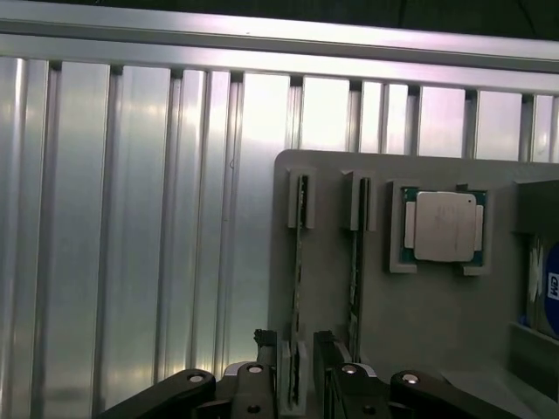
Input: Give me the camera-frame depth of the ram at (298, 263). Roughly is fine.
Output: 20 cm
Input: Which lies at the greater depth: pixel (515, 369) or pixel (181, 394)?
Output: Pixel (515, 369)
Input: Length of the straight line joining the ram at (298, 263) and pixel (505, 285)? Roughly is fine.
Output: 14 cm
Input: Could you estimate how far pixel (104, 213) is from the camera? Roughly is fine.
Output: 23 cm
